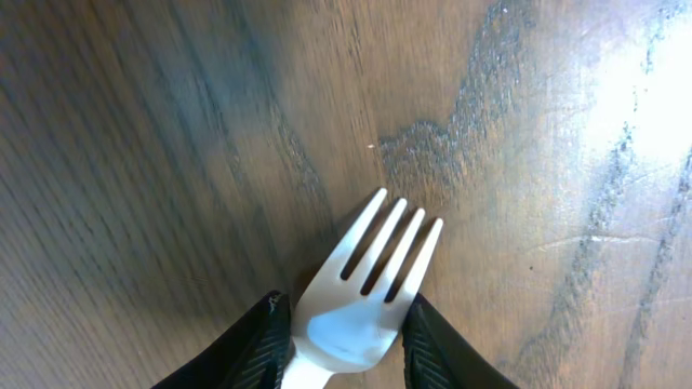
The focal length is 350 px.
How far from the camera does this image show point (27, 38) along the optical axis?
8.6 centimetres

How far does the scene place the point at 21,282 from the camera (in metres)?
0.117

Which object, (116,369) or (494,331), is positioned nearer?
(494,331)

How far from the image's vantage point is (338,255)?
90 millimetres

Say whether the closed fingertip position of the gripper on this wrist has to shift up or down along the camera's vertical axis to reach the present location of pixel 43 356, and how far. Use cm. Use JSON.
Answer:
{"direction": "down", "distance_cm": 2.6}

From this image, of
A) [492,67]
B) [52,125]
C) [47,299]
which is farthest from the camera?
[47,299]

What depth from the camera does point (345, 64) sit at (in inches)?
2.98

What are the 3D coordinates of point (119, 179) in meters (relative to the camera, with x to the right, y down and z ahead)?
(-0.062, -0.004, 0.096)

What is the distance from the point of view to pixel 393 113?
7.8cm

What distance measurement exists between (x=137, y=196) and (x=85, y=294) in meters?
0.046

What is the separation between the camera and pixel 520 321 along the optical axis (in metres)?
0.091

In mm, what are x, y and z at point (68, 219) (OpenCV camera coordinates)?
(-82, 8, 104)

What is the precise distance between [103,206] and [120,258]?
1.7 cm

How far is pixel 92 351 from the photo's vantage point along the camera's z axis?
124mm

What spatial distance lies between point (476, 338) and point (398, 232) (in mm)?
38

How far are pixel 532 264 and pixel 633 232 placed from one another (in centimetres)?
2.2

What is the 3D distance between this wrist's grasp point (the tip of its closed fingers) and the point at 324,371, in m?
0.015

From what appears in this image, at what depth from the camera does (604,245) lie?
0.264 ft

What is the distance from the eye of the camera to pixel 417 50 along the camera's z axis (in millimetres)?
72

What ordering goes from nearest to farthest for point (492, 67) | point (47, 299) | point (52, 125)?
point (492, 67) < point (52, 125) < point (47, 299)

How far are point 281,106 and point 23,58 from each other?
68 millimetres

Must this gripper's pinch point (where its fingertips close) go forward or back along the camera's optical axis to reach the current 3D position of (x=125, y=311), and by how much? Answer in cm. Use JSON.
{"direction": "forward", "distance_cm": 1.9}

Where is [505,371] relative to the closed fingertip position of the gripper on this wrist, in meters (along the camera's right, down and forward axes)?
(0.046, 0.015, 0.003)

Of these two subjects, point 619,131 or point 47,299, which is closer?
point 619,131

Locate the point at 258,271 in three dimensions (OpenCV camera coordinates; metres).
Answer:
(-0.024, 0.022, 0.099)

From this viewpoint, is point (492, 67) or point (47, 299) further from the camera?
point (47, 299)

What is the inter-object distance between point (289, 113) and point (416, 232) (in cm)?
4.2
